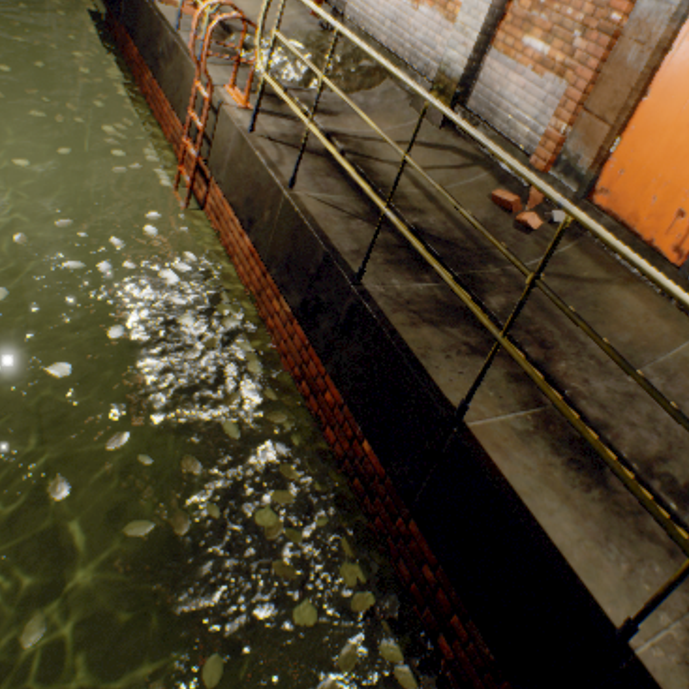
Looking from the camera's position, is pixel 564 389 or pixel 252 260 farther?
pixel 252 260

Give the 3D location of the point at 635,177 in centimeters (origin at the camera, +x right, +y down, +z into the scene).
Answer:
(234, -135, 444)

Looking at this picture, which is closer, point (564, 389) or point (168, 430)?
point (564, 389)

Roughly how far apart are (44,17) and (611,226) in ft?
58.2

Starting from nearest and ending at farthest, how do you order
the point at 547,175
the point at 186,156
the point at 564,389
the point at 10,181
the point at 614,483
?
the point at 614,483, the point at 564,389, the point at 547,175, the point at 186,156, the point at 10,181

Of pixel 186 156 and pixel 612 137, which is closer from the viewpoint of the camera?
pixel 612 137

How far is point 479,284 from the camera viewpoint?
4.30m

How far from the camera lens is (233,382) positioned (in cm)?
606

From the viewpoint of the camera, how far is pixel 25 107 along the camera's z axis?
14654 mm

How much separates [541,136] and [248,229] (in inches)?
112

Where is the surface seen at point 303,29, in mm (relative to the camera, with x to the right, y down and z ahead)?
(-571, -4486, 8191)

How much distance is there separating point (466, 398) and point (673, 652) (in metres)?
1.42

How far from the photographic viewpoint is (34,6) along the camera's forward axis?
18.4m

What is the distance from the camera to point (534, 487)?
3038 mm

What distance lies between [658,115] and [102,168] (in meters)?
9.46

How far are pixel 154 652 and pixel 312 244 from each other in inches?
181

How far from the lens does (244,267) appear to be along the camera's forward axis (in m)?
5.69

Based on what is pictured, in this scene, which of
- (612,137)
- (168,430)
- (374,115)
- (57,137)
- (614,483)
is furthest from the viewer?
(57,137)

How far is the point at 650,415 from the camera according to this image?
3.59 m

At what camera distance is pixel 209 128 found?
612cm

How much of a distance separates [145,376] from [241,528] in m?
2.86

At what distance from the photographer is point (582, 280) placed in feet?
14.7

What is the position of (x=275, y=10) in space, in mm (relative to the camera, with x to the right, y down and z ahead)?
(-1029, -5054, 8737)
